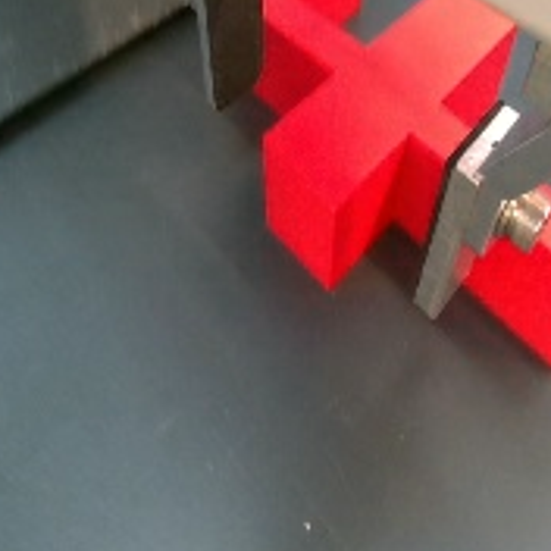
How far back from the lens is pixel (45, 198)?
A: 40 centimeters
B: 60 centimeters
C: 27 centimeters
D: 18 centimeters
D
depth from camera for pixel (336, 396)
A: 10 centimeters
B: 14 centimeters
B
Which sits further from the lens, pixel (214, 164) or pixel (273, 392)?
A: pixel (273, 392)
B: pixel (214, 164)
B
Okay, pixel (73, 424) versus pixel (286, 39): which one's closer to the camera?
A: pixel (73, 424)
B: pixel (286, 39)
A
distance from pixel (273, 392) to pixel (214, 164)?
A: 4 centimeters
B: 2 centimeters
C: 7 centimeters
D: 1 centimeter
C
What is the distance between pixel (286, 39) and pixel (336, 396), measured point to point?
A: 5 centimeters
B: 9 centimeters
B
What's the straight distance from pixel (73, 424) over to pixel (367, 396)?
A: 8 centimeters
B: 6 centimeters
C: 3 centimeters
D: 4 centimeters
A
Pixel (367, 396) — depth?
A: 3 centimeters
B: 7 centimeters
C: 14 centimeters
C
